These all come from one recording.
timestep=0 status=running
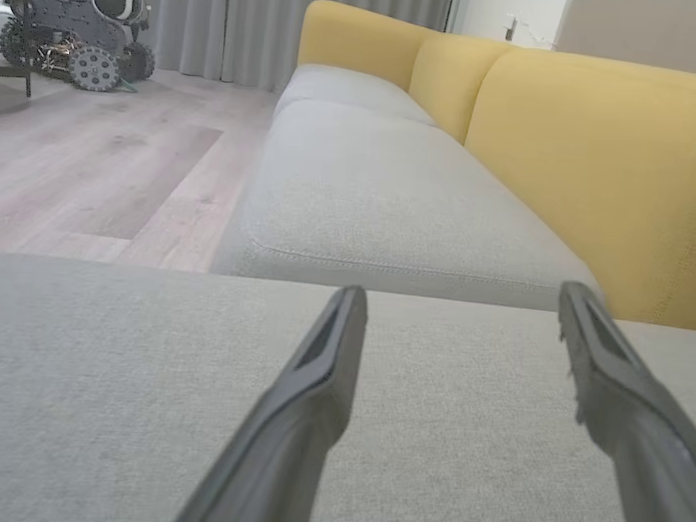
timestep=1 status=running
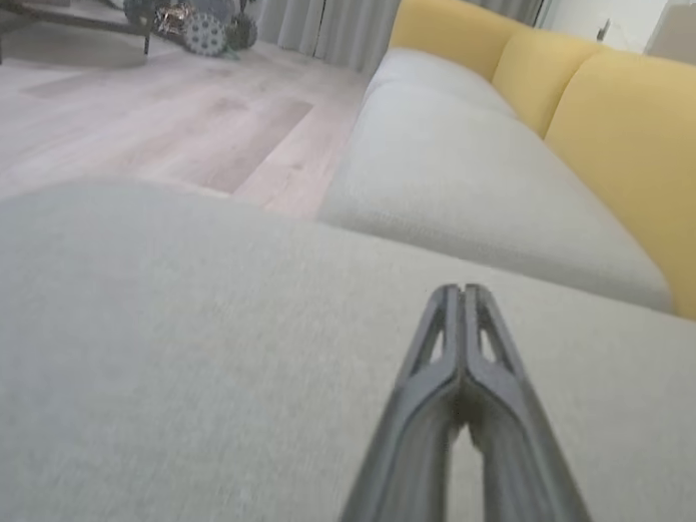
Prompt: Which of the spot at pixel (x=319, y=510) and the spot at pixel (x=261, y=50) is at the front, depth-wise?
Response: Pretty sure it's the spot at pixel (x=319, y=510).

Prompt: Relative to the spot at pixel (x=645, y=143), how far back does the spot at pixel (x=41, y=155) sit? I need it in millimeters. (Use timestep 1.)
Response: About 357 millimetres.

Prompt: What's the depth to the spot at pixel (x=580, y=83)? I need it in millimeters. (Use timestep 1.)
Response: Its depth is about 1395 millimetres.

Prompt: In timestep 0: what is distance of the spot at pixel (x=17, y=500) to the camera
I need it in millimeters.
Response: I'd say 246 millimetres.

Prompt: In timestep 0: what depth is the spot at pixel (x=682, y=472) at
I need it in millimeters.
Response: The spot at pixel (x=682, y=472) sits about 54 millimetres away.

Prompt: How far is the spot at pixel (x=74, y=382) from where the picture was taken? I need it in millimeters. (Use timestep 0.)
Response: It's 319 millimetres away.

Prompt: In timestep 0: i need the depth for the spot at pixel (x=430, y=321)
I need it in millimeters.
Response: Around 436 millimetres.

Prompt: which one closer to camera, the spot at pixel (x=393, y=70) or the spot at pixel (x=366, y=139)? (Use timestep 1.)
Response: The spot at pixel (x=366, y=139), I think.

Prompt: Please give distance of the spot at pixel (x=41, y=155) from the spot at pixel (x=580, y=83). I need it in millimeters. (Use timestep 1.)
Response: About 1445 millimetres apart.

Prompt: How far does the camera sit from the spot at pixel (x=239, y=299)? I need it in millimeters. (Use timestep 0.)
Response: Close to 433 millimetres.

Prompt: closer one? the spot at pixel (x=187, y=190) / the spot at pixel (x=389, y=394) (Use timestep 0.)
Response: The spot at pixel (x=389, y=394) is closer to the camera.

